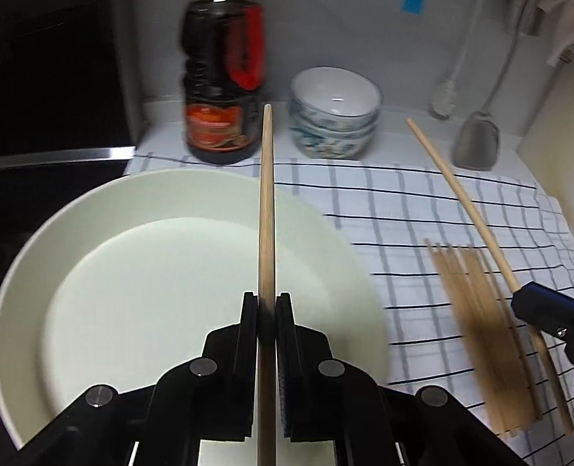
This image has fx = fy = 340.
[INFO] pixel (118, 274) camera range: 27.1 centimeters
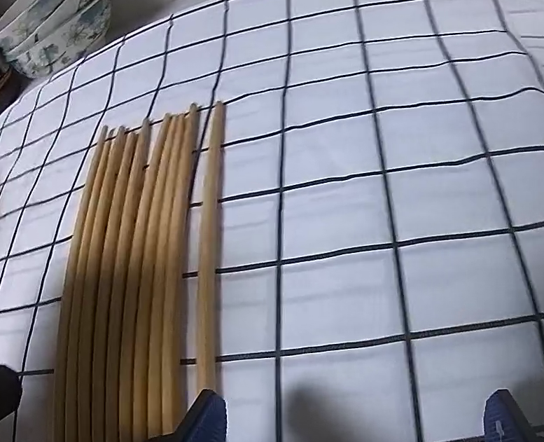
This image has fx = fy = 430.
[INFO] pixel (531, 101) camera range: 17.8 centimeters
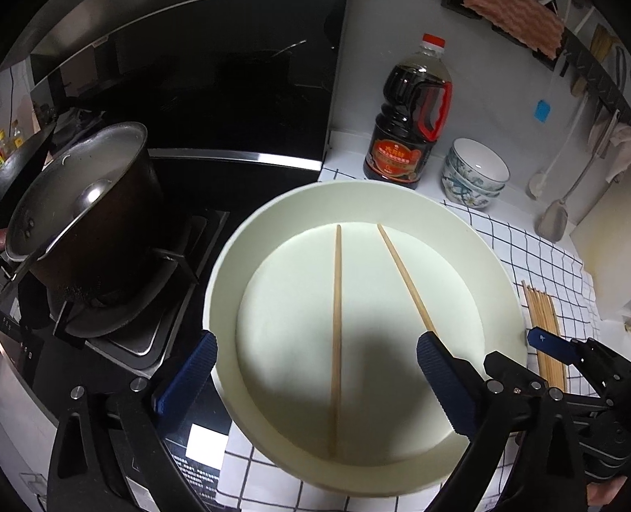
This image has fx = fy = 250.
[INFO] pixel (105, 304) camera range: 18.8 centimeters
